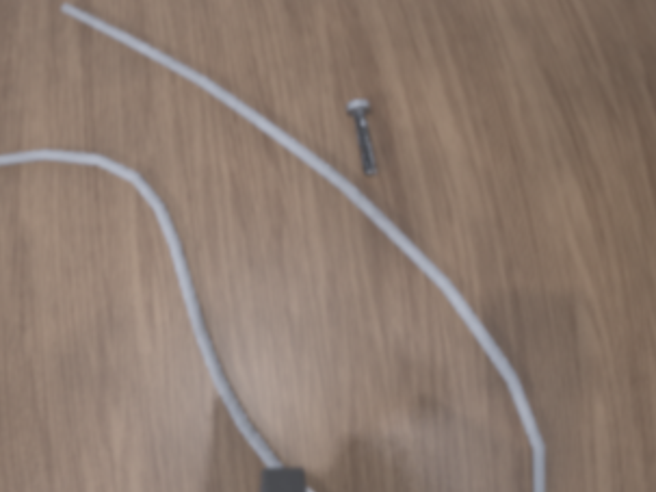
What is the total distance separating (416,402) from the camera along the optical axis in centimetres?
22.9

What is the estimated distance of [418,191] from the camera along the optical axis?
9.82 inches

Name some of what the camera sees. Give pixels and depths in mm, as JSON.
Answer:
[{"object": "bolt", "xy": [362, 133], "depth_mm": 248}]

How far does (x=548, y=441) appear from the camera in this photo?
8.72 inches

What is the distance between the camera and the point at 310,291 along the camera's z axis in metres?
0.242

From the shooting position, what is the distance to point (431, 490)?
0.220m

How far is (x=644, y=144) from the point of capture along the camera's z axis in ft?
0.815

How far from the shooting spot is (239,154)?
25.9 cm

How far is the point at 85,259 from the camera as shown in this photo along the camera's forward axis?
9.96 inches
